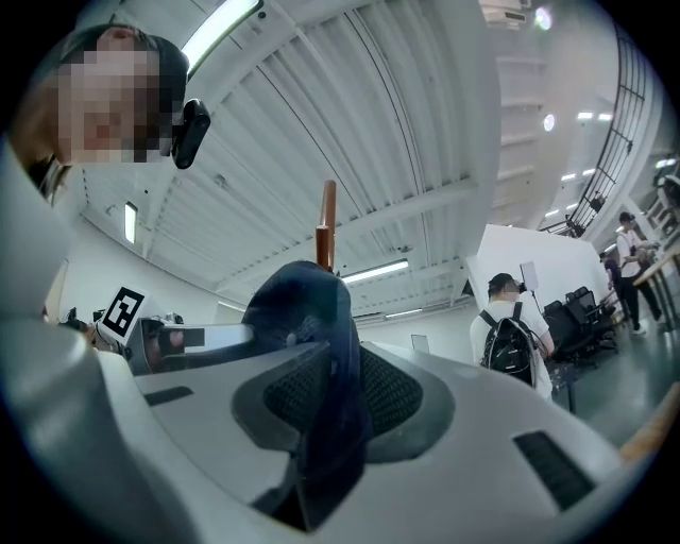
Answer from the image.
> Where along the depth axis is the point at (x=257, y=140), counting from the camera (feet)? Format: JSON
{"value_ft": 4.0}
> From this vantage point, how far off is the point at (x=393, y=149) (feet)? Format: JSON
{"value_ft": 4.4}
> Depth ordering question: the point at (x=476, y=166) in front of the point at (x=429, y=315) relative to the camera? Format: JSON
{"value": true}
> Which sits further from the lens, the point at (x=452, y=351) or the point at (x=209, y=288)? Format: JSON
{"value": "point at (x=452, y=351)"}
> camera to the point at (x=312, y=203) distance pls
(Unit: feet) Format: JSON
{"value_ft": 6.2}
